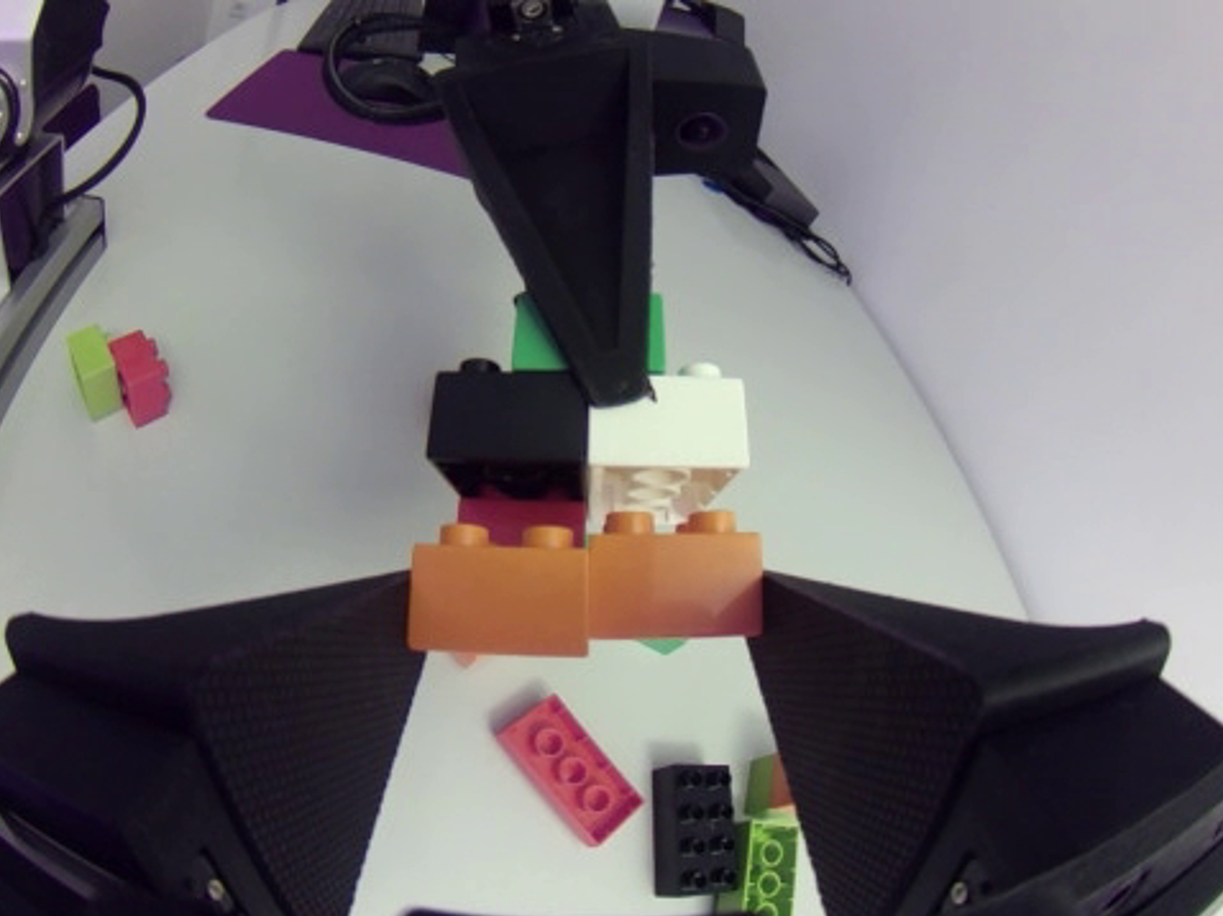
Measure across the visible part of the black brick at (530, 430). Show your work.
Physical span ≈ 3.2 cm
Opposite edges: (429, 426), (587, 433)
Apparent span = √((587 - 429)² + (433 - 426)²) = 158 px
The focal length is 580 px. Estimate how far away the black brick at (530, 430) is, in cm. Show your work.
Distance from the camera = focal length · physical span / apparent span = 580 · 3.2 / 158 = 11.7 cm
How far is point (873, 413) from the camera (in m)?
0.590
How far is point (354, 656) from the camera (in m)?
0.080
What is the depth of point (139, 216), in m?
0.284
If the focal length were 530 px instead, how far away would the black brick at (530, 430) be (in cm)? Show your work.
Distance from the camera = focal length · physical span / apparent span = 530 · 3.2 / 158 = 10.7 cm
